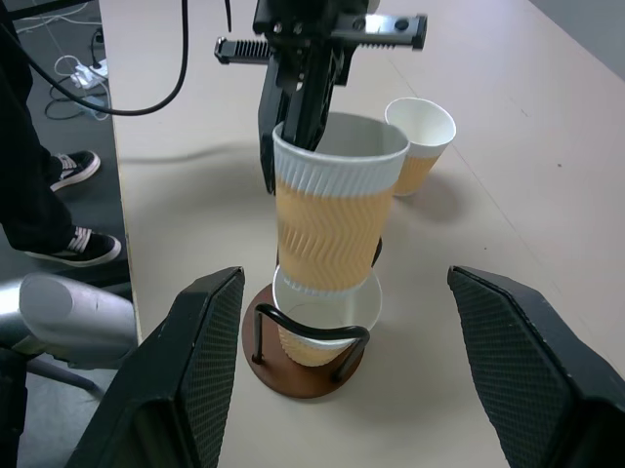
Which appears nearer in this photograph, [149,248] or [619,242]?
[149,248]

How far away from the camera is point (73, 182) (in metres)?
1.295

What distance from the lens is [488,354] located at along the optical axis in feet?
0.272

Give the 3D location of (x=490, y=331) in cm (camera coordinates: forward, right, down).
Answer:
(8.2, 3.9, 2.1)

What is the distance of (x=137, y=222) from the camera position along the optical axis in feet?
1.228

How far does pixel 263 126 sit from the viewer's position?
0.202m

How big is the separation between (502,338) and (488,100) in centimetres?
57.5

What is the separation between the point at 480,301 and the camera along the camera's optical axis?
8.7 cm

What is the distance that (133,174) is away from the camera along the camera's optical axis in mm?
407

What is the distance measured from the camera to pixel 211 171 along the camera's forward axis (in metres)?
0.421

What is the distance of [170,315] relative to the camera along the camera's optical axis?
7.4 cm

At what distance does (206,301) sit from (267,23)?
15.4 centimetres

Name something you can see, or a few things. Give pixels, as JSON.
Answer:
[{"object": "wire cup holder", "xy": [308, 365]}, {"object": "loose cup", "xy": [418, 143]}]

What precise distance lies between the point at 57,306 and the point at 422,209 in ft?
1.396

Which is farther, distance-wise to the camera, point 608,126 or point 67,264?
point 67,264

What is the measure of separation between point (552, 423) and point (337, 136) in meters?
0.182

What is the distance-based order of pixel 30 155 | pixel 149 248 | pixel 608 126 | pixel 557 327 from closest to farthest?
pixel 557 327 → pixel 149 248 → pixel 608 126 → pixel 30 155

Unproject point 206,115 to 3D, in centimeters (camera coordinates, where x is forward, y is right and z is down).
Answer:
(46.7, -12.3, -14.5)
